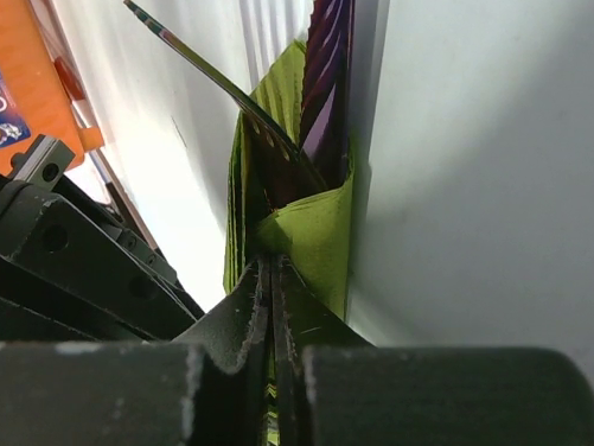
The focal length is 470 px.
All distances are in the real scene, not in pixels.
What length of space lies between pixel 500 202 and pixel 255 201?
0.255 ft

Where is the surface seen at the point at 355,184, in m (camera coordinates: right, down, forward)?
(0.013, -0.009, 0.105)

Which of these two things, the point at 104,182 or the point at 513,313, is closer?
the point at 513,313

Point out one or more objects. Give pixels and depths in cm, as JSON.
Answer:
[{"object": "purple utensils", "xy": [330, 74], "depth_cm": 8.6}, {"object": "napkin", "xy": [319, 229], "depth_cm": 11.2}]

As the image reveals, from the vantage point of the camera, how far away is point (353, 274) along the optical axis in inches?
4.94

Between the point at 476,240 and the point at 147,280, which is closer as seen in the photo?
the point at 476,240

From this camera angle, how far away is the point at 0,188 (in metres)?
0.13

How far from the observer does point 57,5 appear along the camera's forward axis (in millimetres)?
383

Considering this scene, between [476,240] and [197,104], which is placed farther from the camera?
[197,104]

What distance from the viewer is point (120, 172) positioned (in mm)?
534

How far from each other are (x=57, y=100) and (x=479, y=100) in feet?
1.53

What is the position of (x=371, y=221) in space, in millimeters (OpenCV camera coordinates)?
(17, 0, 106)

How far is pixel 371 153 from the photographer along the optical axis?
0.09m

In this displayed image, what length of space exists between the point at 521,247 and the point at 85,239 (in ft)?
0.37

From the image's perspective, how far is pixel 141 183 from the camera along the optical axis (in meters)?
0.42

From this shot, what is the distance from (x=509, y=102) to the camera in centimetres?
6.2

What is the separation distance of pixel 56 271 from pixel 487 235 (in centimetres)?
11.1

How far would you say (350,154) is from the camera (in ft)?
0.32
